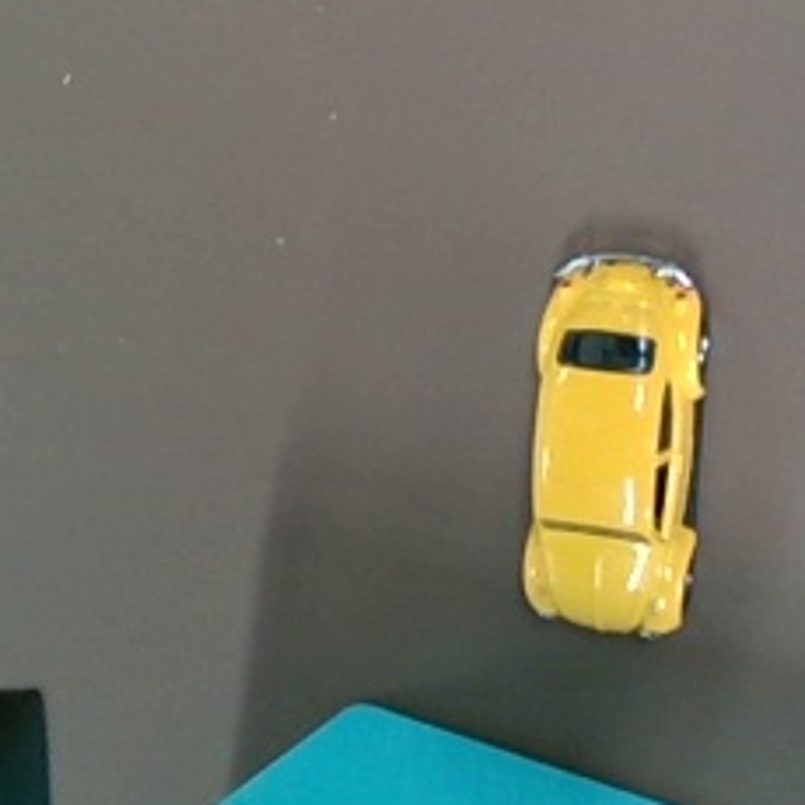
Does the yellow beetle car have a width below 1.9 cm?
no
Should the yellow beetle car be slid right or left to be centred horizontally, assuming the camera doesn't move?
left
